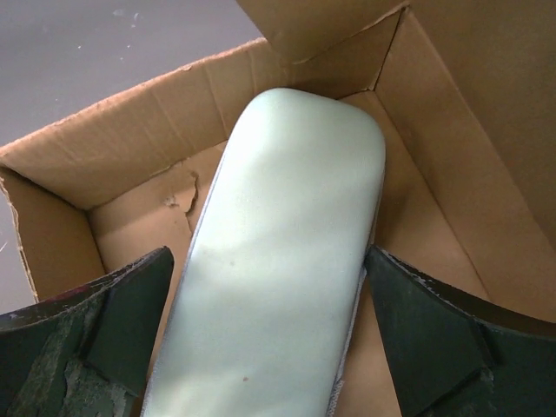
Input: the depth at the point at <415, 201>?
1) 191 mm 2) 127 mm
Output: 1
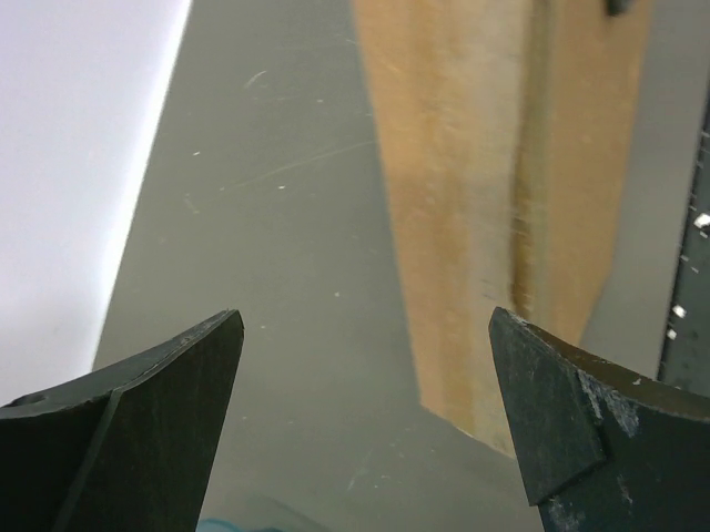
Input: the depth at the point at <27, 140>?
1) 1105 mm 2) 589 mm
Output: 2
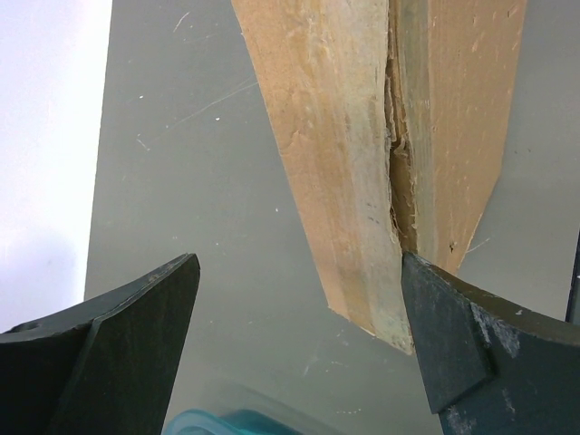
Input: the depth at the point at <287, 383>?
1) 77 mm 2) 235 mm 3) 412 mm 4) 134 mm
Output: 3
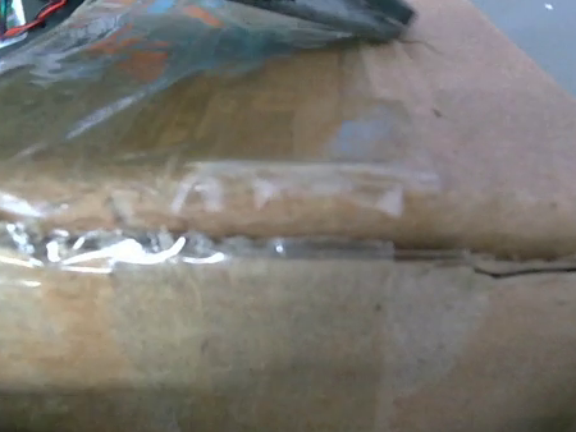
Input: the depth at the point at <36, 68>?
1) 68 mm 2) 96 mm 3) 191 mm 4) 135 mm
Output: 1
